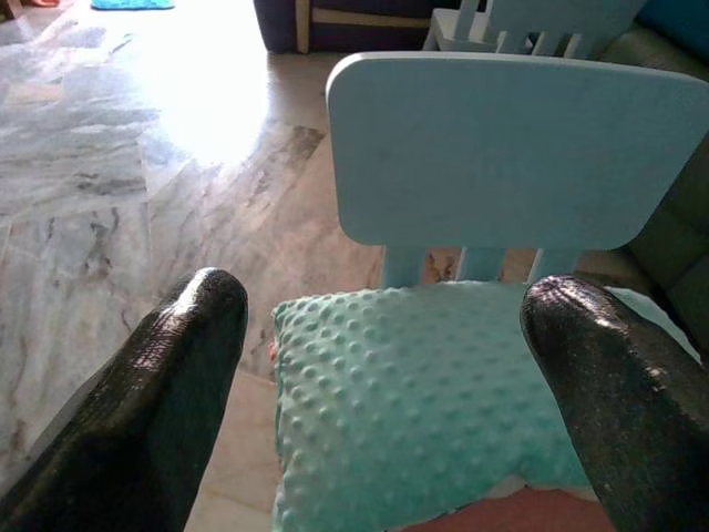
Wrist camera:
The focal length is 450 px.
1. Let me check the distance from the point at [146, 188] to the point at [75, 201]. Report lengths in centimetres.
17.5 cm
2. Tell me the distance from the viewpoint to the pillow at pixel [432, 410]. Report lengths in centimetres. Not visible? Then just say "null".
Around 35.8 cm.
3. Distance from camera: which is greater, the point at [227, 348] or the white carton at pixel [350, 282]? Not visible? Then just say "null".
null
